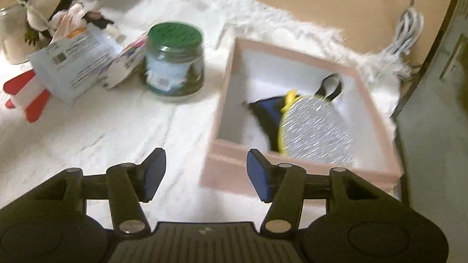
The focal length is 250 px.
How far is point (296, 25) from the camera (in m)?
0.360
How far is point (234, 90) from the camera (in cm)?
31.5
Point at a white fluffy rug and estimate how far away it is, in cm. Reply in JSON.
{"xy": [103, 137], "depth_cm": 21.8}
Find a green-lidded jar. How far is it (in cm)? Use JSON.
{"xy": [174, 60], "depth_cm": 26.1}
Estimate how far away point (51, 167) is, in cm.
17.5
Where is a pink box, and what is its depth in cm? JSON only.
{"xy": [354, 114], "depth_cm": 28.6}
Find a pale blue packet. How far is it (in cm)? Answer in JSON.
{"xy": [76, 60], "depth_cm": 27.9}
